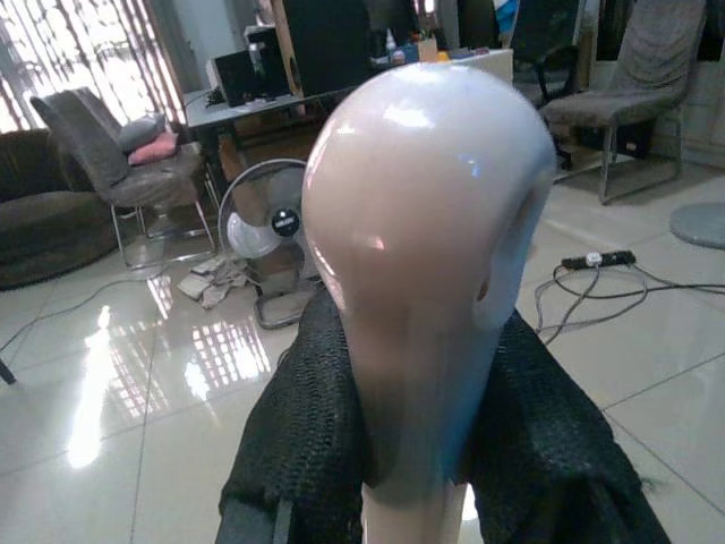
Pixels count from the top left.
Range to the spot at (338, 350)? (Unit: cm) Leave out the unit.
6.4

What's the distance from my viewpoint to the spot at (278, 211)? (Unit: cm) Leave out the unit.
136.2

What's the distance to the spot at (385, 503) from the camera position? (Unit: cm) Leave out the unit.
8.2

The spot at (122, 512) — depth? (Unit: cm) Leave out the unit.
95.5

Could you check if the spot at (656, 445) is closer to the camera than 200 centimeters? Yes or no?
Yes

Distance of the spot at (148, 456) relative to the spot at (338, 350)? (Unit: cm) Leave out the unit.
119.6

